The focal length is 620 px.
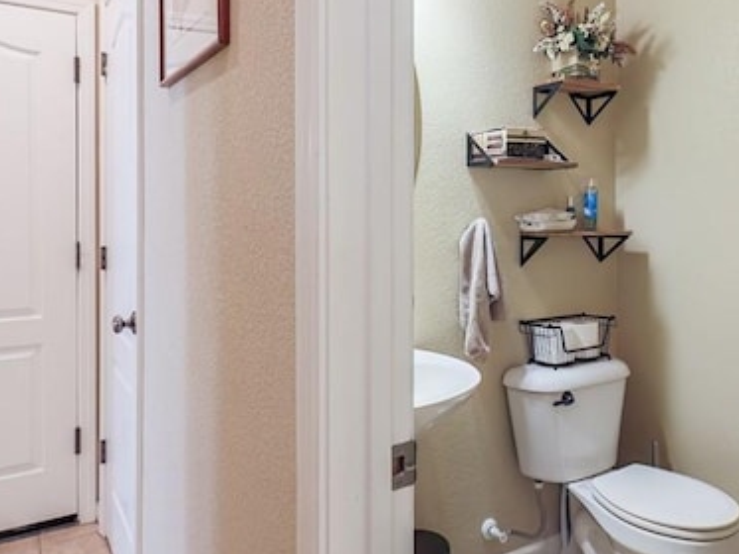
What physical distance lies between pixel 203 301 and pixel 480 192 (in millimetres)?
1071

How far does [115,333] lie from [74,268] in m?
0.57

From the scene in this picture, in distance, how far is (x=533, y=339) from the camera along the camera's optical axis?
82.1 inches

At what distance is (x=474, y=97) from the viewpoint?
6.47ft

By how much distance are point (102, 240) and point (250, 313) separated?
1.79 m

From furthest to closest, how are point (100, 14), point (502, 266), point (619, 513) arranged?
1. point (100, 14)
2. point (502, 266)
3. point (619, 513)

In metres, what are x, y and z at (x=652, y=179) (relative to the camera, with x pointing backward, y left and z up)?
(-2.15, -1.03, 0.36)

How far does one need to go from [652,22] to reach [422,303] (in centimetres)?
132

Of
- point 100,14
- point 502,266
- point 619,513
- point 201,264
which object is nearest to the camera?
point 201,264

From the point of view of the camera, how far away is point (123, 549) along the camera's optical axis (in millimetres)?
2176

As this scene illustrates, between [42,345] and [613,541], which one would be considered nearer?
[613,541]

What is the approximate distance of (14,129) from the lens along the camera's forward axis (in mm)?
2411

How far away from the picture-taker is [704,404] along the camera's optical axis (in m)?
2.05

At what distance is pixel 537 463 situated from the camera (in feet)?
6.65

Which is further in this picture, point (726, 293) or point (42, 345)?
point (42, 345)

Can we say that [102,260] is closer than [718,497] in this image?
No

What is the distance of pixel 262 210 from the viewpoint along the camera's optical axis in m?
0.92

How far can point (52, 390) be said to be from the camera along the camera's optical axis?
258 centimetres

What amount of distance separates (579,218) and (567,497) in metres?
0.98

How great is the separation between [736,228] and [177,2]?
5.76 feet

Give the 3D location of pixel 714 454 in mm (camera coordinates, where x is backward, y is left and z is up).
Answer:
(-2038, -1163, -595)

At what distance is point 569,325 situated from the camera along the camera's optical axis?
2.05 meters

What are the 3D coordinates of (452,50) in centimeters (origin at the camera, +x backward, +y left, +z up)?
(-192, -27, 73)
